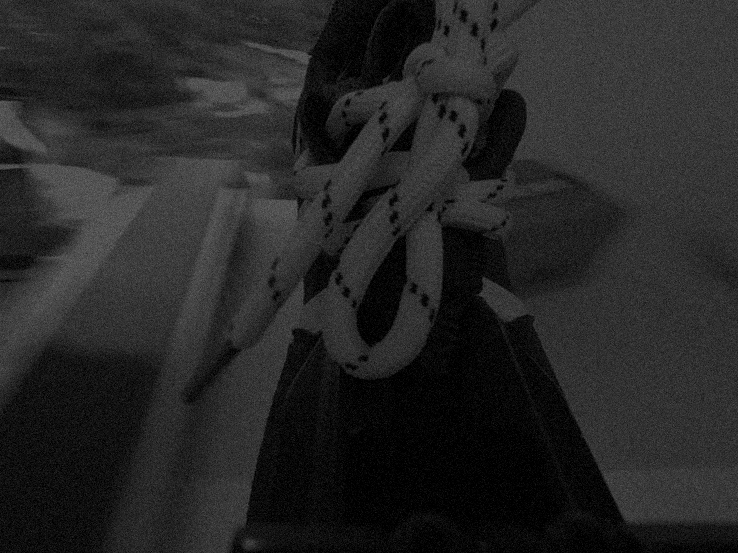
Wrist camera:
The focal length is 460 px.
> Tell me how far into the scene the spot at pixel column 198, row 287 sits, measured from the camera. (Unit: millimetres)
Estimated at 322 millimetres.
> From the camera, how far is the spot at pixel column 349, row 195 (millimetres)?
The spot at pixel column 349, row 195 sits about 69 millimetres away.
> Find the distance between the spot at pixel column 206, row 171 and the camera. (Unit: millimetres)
Estimated at 492 millimetres.
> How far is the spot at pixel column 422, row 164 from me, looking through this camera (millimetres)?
67 millimetres from the camera.
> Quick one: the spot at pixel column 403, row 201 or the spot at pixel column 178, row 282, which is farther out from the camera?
The more distant is the spot at pixel column 178, row 282.
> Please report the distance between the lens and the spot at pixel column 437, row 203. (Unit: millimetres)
71 millimetres from the camera.
